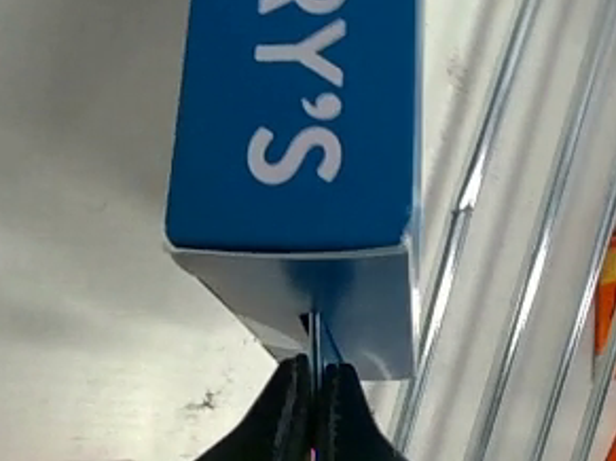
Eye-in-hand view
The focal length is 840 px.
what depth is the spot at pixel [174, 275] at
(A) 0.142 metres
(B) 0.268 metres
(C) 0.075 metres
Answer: (B)
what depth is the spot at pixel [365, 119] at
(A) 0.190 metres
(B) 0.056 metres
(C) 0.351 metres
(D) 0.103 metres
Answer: (D)
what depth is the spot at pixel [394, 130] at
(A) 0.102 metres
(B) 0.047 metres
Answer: (A)
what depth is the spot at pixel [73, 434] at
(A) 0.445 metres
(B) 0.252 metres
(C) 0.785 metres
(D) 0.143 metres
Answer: (B)
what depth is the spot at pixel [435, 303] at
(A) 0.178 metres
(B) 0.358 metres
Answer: (B)
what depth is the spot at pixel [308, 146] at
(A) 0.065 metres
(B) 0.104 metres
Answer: (B)
